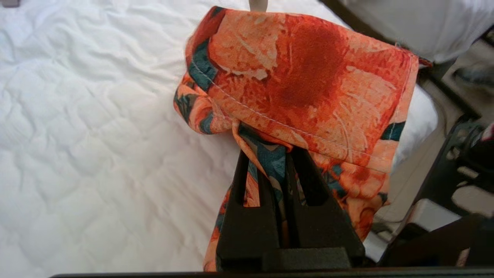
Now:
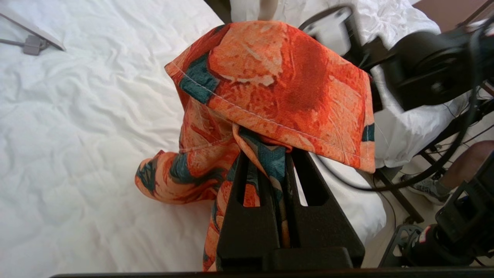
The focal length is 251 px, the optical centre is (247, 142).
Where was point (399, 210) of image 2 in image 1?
[451, 109]
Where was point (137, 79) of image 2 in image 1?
[130, 11]
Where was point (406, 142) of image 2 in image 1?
[464, 25]
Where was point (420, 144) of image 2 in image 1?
[484, 24]
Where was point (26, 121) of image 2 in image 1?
[32, 80]
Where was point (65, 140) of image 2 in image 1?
[75, 94]
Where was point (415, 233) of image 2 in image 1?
[476, 130]
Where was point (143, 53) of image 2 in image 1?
out of view
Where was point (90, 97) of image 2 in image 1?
[86, 42]
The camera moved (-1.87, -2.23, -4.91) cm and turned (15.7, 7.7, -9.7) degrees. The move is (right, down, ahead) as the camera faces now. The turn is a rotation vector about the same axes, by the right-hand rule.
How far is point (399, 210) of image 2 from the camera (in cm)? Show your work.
In image 1: (451, 109)
Lens distortion: small
With the camera's turn undone = (451, 109) rotated by (-15.7, -7.7, 9.7) degrees = (400, 208)
Disparity in y = 208 - 210 = -2 px, too small to triangulate
Depth by eye: about 151.2 cm
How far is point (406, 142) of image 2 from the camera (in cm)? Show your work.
In image 1: (464, 25)
Lens distortion: small
With the camera's turn undone = (464, 25) rotated by (-15.7, -7.7, 9.7) degrees = (409, 137)
Disparity in y = 137 - 142 = -5 px, too small to triangulate
Depth by eye: about 110.3 cm
